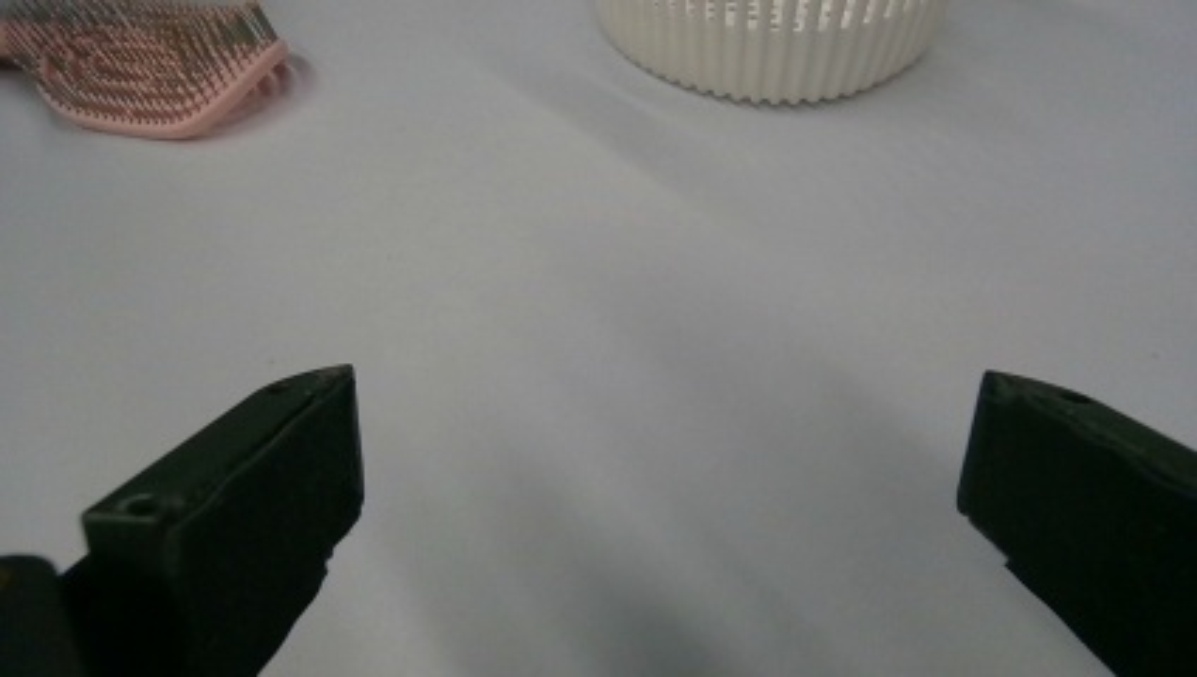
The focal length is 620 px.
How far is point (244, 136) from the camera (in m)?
0.266
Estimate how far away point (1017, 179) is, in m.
0.203
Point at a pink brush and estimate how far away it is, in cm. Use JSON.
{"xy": [142, 66], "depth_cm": 27.6}
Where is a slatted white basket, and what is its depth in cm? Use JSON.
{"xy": [749, 49], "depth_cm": 21.8}
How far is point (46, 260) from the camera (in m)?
0.232
